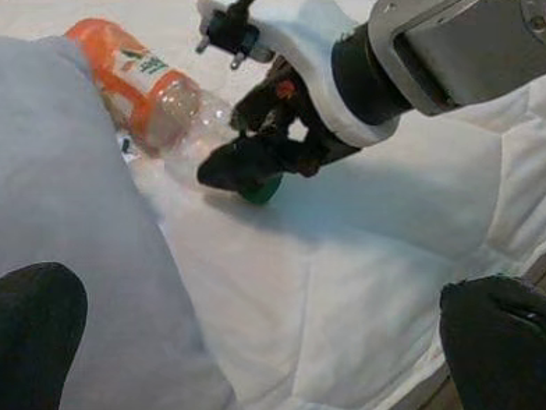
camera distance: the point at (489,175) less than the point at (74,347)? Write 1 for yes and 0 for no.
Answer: 0
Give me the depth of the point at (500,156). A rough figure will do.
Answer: The point at (500,156) sits about 43 centimetres away.
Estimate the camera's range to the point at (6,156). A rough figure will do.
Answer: Depth: 22 centimetres.
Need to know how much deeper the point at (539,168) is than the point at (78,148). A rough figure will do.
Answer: 21 centimetres farther.
